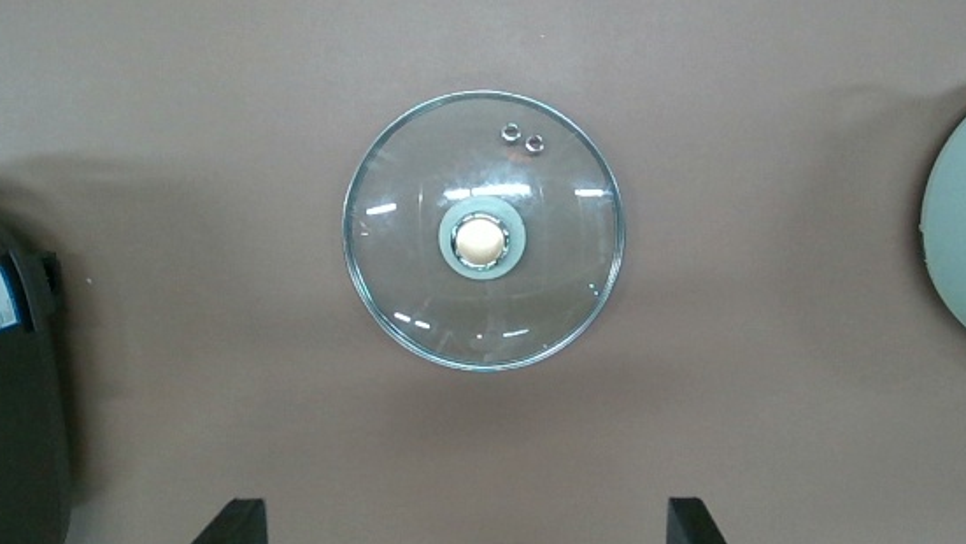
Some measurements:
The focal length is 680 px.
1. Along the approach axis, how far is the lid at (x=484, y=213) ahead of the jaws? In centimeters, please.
around 40.0 cm
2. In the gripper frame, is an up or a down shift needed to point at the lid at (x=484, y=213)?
up
